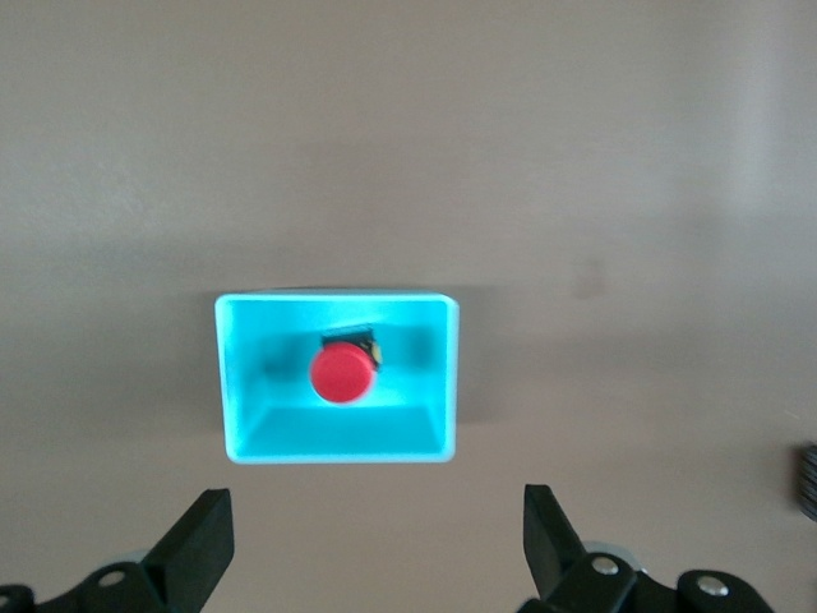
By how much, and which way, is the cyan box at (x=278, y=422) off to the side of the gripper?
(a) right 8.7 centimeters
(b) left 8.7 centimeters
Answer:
b
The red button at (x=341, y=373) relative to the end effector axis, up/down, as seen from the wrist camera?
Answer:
Up 1.4 centimeters
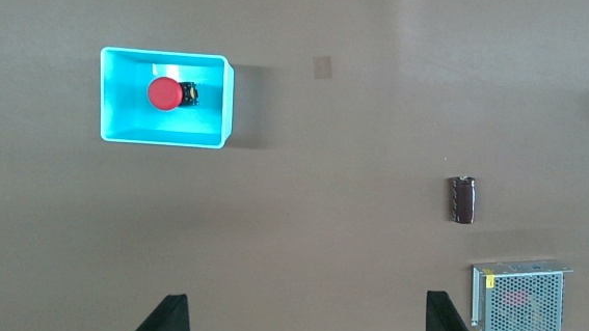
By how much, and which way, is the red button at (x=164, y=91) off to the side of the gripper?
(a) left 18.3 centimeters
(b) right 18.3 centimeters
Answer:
a
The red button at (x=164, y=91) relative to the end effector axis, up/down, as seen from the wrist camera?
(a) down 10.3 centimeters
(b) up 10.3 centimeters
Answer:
b
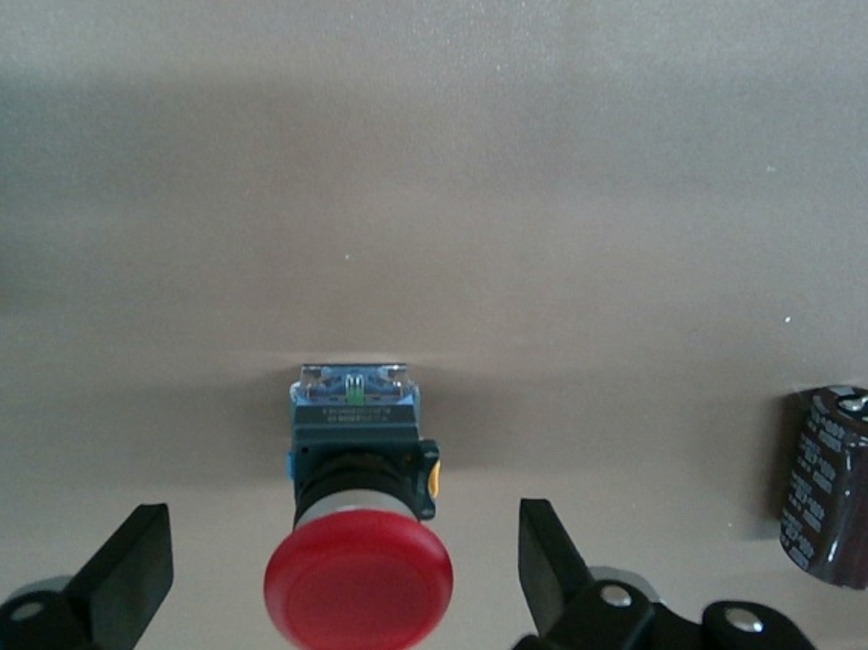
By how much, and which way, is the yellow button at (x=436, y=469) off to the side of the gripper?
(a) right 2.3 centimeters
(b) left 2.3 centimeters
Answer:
a
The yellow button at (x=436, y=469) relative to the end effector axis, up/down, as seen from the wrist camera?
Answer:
Up 1.8 centimeters
